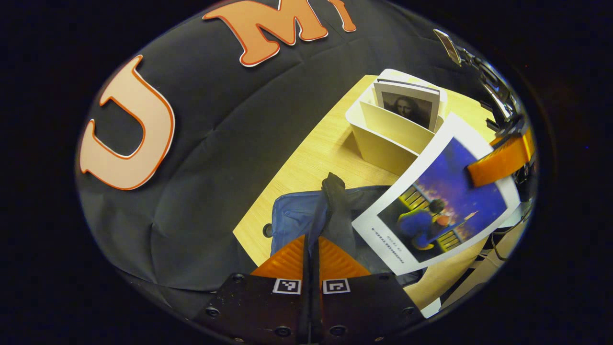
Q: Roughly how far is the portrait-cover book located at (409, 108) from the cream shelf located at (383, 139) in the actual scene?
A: Roughly 15.7 centimetres
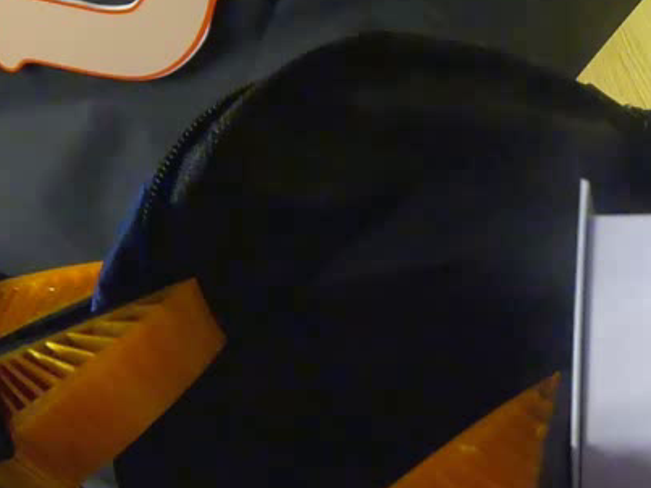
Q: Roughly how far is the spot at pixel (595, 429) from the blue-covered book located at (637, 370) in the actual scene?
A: Roughly 2.1 centimetres
